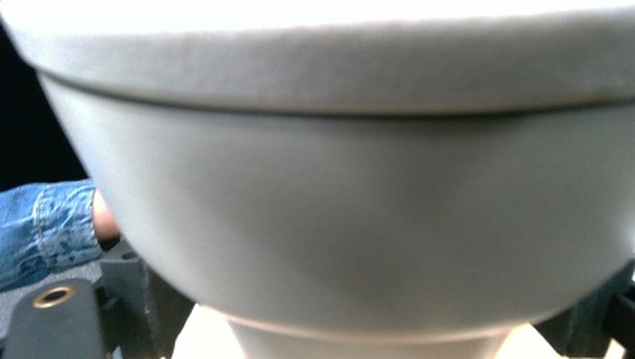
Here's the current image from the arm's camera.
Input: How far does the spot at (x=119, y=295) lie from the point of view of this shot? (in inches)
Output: 3.1
